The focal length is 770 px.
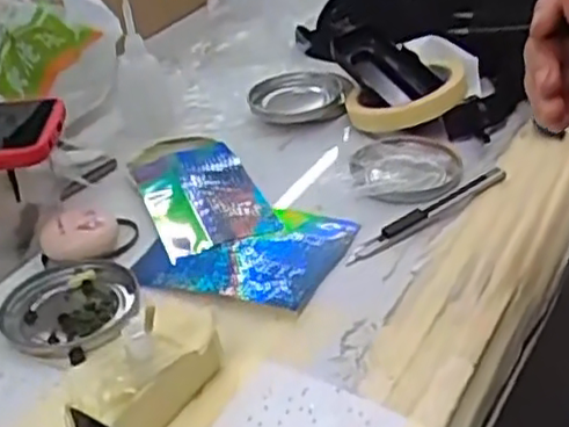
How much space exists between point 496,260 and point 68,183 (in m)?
0.30

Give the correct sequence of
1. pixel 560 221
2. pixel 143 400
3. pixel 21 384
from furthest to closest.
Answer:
pixel 560 221 > pixel 21 384 > pixel 143 400

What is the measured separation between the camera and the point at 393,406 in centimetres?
38.0

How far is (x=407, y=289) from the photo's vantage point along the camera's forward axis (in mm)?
454

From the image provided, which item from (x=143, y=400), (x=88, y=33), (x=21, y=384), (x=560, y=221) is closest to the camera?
(x=143, y=400)

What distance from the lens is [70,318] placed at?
0.45 m

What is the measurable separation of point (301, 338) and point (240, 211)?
0.490 ft

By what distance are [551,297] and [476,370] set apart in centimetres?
9.4

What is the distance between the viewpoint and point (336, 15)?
2.615 ft

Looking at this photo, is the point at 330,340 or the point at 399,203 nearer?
the point at 330,340

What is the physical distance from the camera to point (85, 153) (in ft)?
1.98

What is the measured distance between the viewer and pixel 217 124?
65.6 cm

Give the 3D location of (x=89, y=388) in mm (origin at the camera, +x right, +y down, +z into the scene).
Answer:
(-90, 81, 360)

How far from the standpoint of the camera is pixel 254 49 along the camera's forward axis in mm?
801

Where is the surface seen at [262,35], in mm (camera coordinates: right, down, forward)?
(-24, -191, 830)

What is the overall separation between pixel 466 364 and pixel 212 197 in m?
0.23

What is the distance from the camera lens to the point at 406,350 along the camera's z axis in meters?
0.41

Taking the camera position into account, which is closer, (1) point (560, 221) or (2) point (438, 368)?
(2) point (438, 368)

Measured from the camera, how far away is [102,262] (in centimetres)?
49.2

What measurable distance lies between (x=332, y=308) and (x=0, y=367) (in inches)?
7.33

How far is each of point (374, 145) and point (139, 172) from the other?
0.18 m

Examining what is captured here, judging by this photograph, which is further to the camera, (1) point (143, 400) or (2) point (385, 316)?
(2) point (385, 316)

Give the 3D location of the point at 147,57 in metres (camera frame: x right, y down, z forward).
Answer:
(-0.111, -0.126, 0.629)
